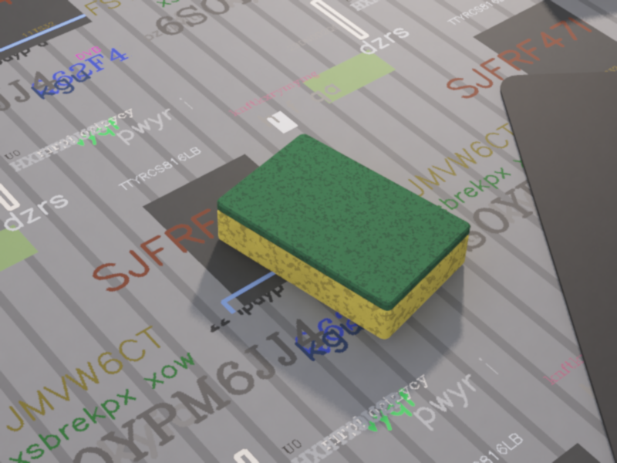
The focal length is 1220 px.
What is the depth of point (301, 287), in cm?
61.6
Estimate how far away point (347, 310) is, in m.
0.601
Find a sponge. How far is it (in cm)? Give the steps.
Location: (343, 234)
Opposite edges: (250, 173), (437, 288)
Size in pixels = sqrt((437 - 250)**2 + (288 - 173)**2) = 220 px
Actual size ~ 11.5 cm
Depth = focal length * actual size / size in pixels = 1220 * 11.5 / 220 = 63.8 cm
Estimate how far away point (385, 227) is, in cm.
61.4
